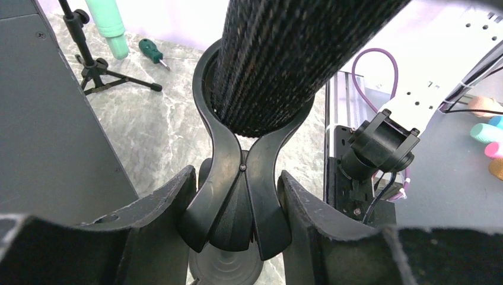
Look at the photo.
[request] Looking at a transparency of this image from the side where it reads correctly, is the microphone at (107, 16) to the left or right?
(A) left
(B) right
[reply] A
[request] In a right-to-left scan of the image, is the microphone at (107, 16) met before or after the midpoint?
(A) after
(B) before
[reply] A
